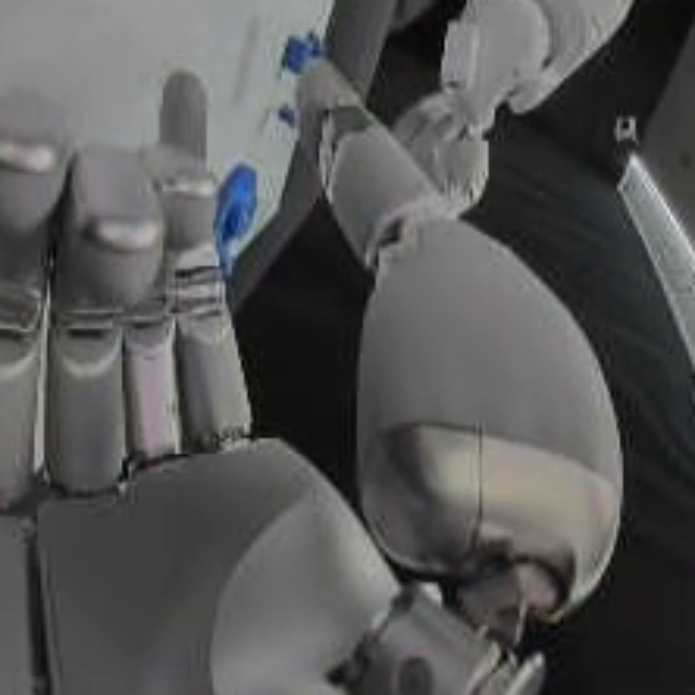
Operator: the surface at (142,20) vs the surface at (558,189), which is further away
Robot: the surface at (558,189)
Operator: Can you tell how much farther the camera is from the surface at (565,183) than from the surface at (599,308)? No need to be exact.
Robot: approximately 76cm
Operator: I'd like the distance from the camera to the surface at (336,20). No need to be exact.
Robot: approximately 37cm
